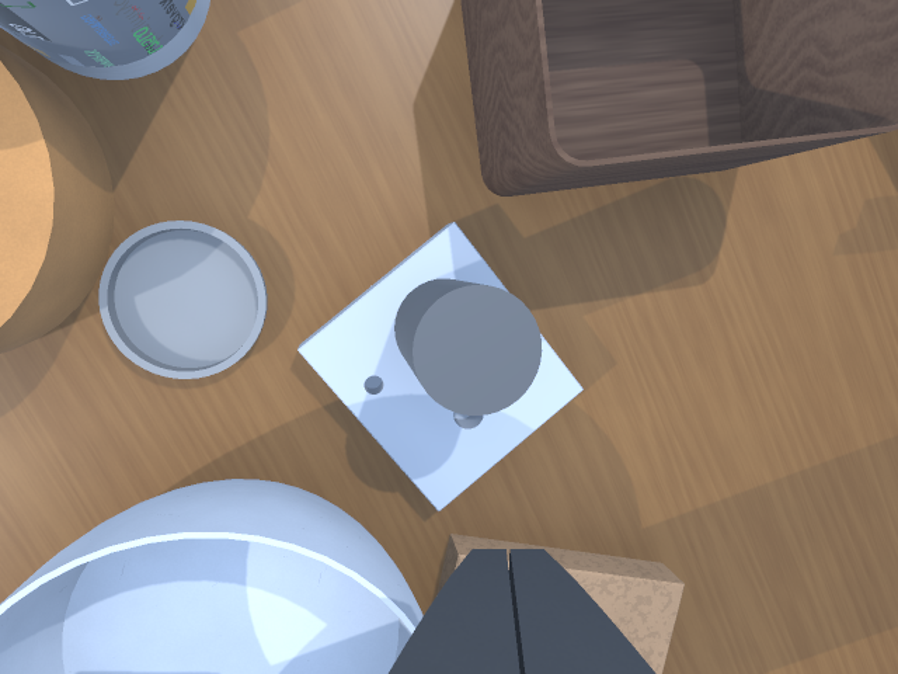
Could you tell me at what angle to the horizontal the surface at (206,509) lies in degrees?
87
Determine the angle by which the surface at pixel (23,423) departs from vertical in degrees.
90
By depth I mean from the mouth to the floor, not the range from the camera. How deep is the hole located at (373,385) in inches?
0.4
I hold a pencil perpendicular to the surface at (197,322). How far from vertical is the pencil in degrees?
0
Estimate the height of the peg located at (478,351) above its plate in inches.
2.3
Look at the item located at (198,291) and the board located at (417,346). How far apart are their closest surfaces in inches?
0.6
